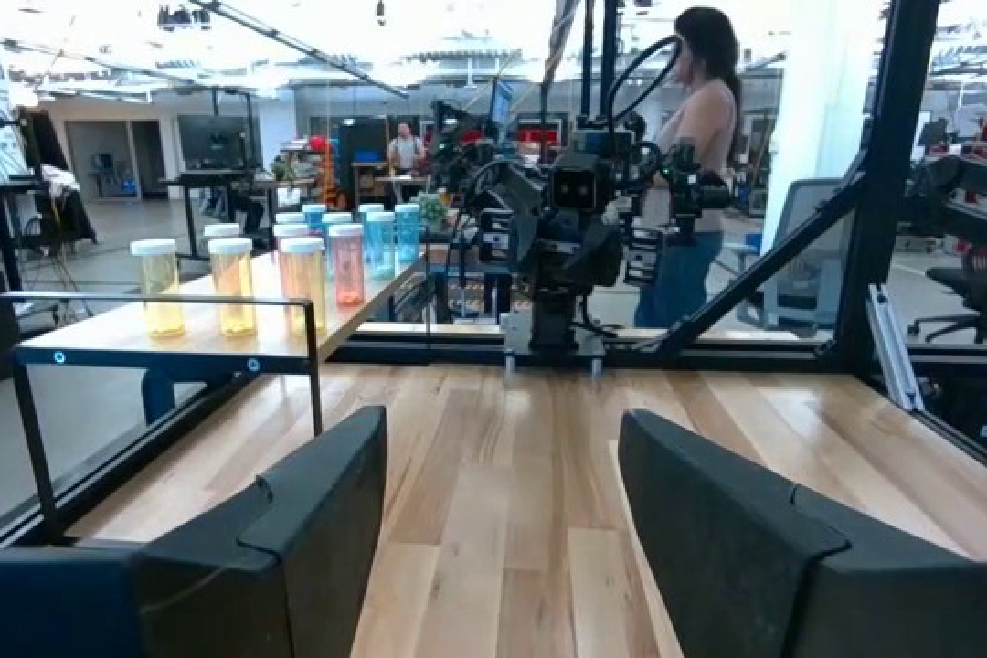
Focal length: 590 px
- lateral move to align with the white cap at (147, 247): 20.8 cm left
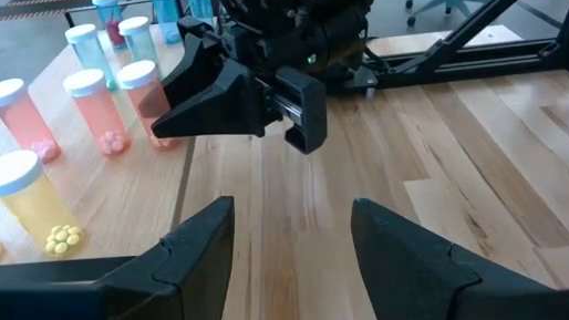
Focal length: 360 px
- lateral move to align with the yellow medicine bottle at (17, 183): 12.9 cm left
